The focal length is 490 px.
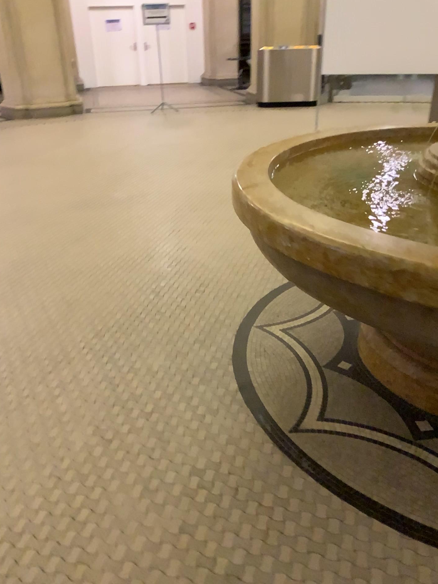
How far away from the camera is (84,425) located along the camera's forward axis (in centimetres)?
177

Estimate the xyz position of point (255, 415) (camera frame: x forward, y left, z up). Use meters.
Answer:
(1.80, -0.13, -0.45)

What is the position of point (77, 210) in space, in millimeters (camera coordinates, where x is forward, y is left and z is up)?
(4016, 1166, 675)

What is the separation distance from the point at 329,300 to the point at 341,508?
0.62 m

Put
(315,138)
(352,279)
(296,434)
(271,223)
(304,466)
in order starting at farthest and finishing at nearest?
(315,138) → (296,434) → (304,466) → (271,223) → (352,279)

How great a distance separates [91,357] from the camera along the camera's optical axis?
84.5 inches

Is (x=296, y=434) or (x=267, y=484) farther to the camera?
(x=296, y=434)

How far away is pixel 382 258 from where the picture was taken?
1.10 metres

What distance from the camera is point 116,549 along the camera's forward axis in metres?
1.34

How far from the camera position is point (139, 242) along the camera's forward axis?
3364 millimetres

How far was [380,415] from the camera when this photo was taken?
178cm

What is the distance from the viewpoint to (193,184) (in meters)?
4.61

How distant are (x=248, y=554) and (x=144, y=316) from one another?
1361mm

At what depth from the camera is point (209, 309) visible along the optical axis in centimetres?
251

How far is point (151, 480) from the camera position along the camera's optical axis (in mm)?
1550

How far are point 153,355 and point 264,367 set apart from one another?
19.3 inches

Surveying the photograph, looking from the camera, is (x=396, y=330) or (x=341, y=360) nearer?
(x=396, y=330)

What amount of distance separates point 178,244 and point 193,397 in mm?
1601

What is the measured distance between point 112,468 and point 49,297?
1331 millimetres

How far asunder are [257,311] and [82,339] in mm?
841

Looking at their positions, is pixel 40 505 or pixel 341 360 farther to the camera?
pixel 341 360

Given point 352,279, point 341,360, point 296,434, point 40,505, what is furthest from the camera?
point 341,360

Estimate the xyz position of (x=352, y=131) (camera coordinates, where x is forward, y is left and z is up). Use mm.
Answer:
(2453, -671, 808)
